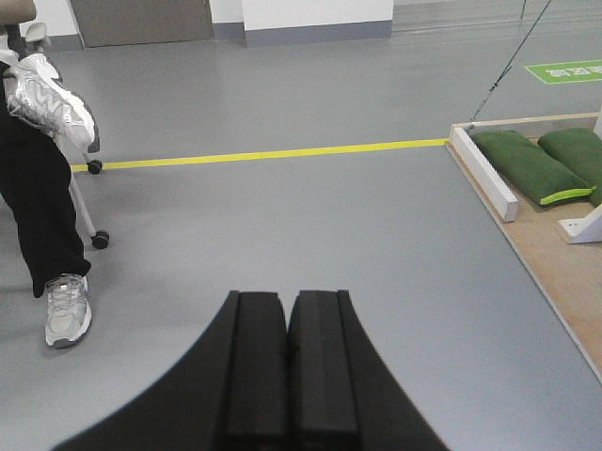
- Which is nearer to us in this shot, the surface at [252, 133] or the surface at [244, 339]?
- The surface at [244, 339].
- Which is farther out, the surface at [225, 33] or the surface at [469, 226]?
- The surface at [225, 33].
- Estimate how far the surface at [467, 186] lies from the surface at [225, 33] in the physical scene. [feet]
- 7.5 feet.
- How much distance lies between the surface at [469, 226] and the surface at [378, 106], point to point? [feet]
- 3.2 feet.
